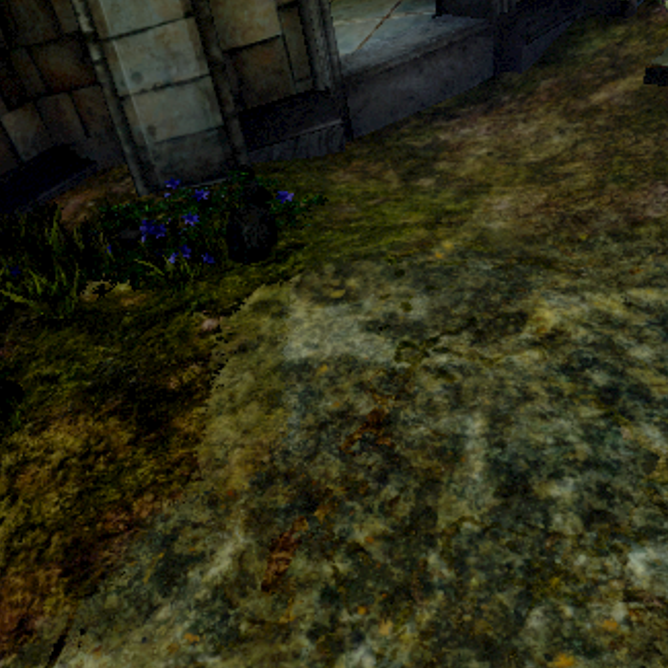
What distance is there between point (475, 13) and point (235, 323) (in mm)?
4508

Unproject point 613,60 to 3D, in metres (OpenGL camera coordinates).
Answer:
(2.40, 2.35, -6.24)

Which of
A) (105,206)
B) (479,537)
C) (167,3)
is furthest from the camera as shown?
(105,206)

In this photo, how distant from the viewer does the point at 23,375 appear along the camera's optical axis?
154 inches

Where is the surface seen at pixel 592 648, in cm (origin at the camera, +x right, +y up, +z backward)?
(84, -104, -217)

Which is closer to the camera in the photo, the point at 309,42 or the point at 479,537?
the point at 479,537

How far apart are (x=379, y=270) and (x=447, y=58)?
11.0 feet

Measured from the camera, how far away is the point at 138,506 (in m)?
2.94

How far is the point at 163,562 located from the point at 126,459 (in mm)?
693

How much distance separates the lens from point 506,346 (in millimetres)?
3414

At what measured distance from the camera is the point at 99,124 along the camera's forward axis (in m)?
6.09

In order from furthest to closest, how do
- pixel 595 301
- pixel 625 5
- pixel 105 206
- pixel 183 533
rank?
pixel 625 5 > pixel 105 206 > pixel 595 301 > pixel 183 533

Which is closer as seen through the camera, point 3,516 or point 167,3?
point 3,516

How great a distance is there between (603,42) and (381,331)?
4.44 metres

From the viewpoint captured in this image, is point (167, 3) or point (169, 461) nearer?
point (169, 461)

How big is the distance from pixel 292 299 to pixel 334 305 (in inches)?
10.9

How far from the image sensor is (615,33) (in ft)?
21.4

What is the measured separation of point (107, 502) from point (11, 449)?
2.68 feet

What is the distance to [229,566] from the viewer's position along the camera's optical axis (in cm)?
262

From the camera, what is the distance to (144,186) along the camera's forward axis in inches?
218

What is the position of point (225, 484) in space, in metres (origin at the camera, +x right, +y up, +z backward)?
(-0.52, -0.70, -2.97)

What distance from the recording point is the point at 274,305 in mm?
3995

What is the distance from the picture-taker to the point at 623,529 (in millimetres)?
2501
